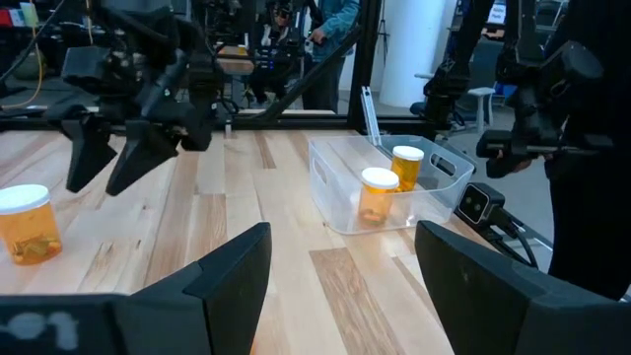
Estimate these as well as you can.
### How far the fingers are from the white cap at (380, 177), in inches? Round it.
Approximately 12 in.

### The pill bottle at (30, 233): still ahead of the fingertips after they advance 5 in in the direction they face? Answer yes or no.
yes

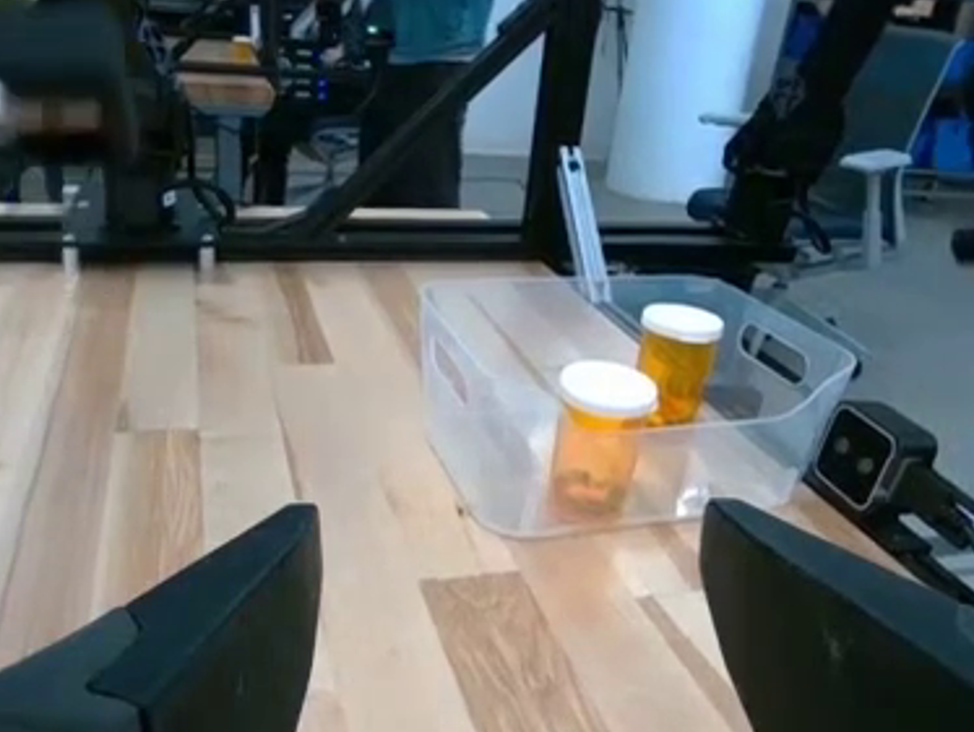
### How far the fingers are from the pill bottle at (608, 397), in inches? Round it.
Approximately 11 in.

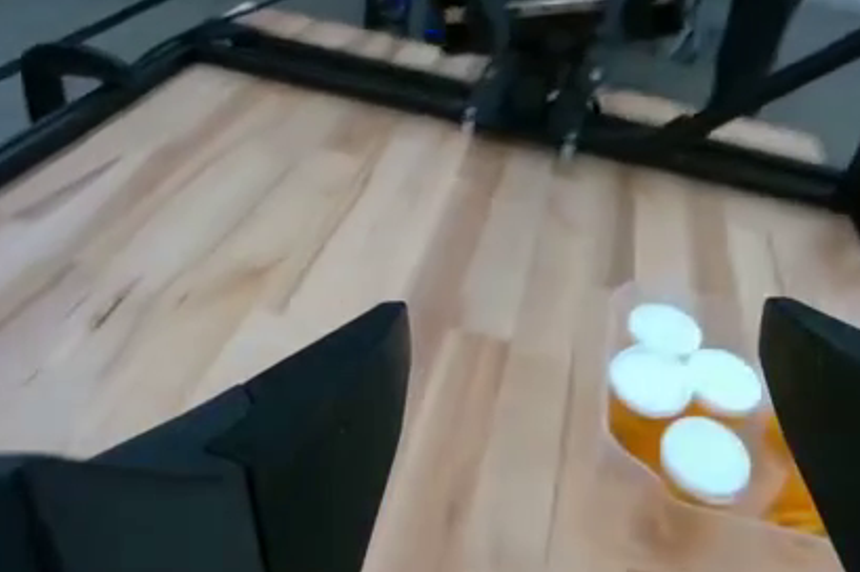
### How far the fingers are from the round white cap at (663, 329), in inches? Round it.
Approximately 13 in.

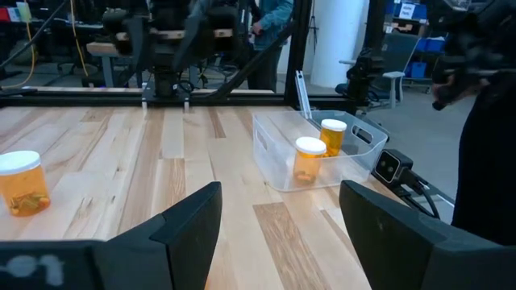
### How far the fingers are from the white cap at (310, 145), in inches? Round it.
Approximately 12 in.

